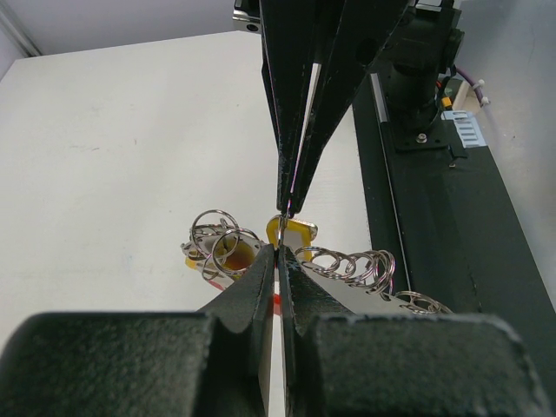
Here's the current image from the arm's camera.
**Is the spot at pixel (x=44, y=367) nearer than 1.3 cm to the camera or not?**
No

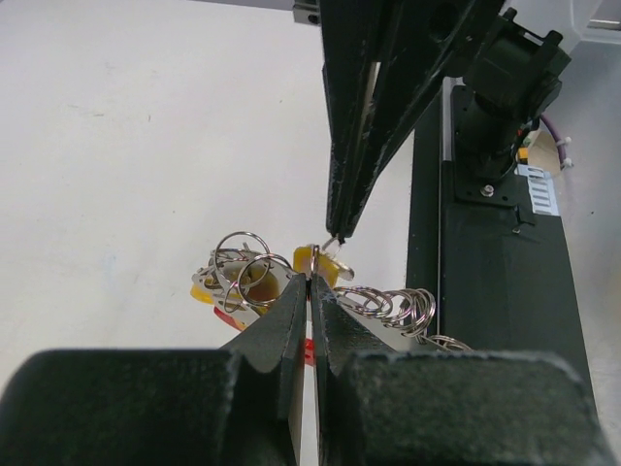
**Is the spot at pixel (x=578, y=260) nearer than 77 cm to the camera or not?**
Yes

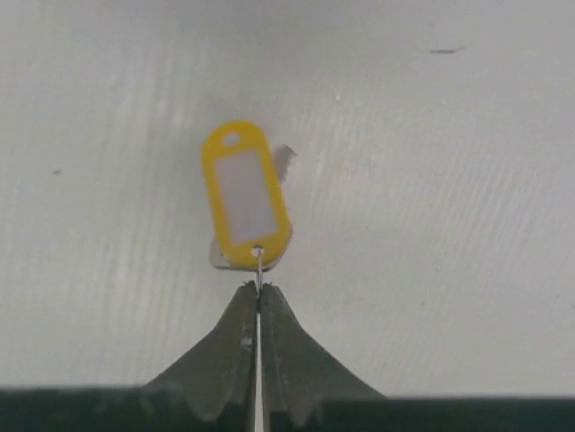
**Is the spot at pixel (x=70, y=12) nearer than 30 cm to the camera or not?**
Yes

